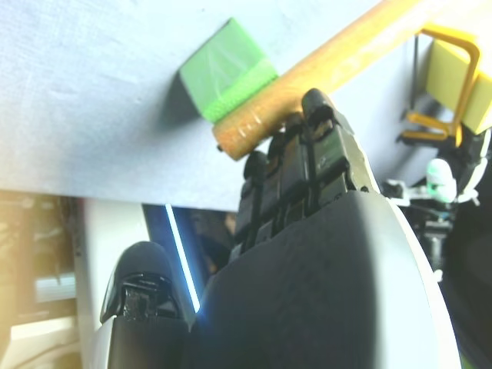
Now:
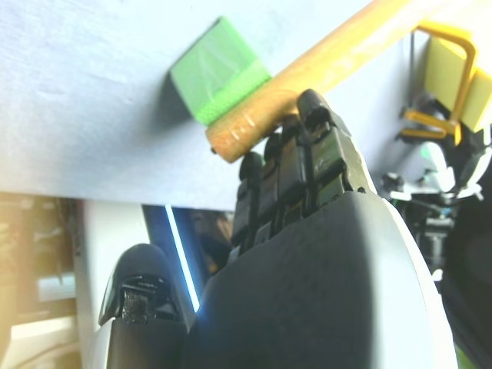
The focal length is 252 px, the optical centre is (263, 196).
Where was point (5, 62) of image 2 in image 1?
[19, 61]
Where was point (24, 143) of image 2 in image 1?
[33, 141]
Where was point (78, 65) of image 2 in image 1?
[90, 65]
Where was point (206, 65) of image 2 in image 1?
[216, 66]
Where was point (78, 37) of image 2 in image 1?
[91, 37]
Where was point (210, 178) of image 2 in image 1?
[214, 178]
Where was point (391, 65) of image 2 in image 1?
[395, 68]
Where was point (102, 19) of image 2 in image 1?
[115, 20]
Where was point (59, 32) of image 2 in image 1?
[73, 32]
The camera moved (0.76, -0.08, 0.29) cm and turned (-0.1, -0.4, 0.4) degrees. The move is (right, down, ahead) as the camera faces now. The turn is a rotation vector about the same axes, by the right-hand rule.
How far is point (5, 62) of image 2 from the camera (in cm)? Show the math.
Match in image 1: (19, 61)
Lens distortion: too large to triangulate
Estimated depth: about 15.2 cm
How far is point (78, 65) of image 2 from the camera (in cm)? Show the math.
Match in image 1: (90, 65)
Lens distortion: small
With the camera's turn undone = (90, 65) rotated by (0.1, 0.4, -0.4) degrees = (92, 66)
Disparity in x = 92 - 78 = 14 px
Pixels from centre = 92 - 263 = -171 px
Depth = (focal length * move right - pixels from centre * move ahead) / disparity = (252 * 0.76 - (-171) * 0.29) / 14 = (191.52 - (-49.59)) / 14 = 241.11 / 14 = 17.2 cm
